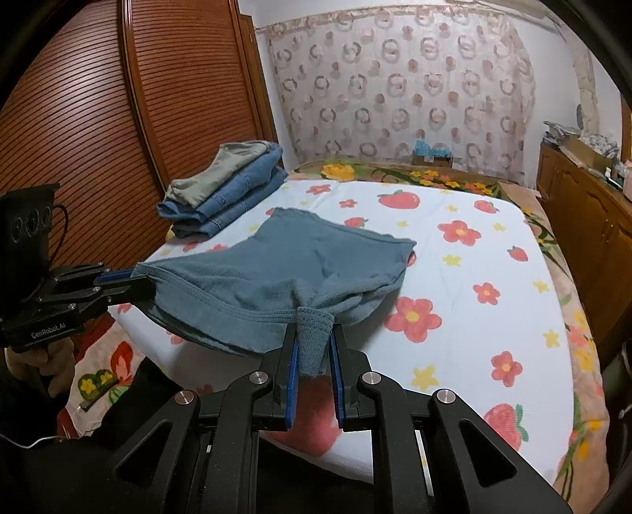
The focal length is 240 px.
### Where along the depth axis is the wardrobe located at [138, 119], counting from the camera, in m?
0.597 metres

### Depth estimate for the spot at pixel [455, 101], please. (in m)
1.346 metres

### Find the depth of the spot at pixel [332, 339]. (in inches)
4.5 inches

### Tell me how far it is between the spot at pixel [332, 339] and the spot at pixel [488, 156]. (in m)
2.157 metres

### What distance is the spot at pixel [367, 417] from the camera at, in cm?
6.8 centimetres

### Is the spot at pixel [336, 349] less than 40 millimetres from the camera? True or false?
false

